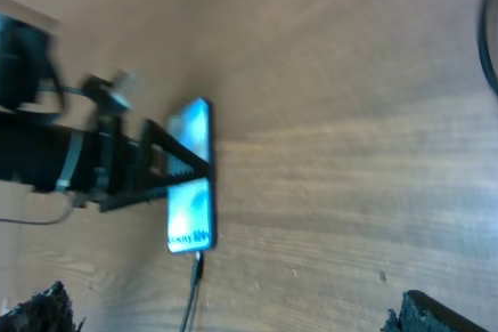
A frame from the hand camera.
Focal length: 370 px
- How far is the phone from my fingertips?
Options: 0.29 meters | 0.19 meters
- 0.29 meters
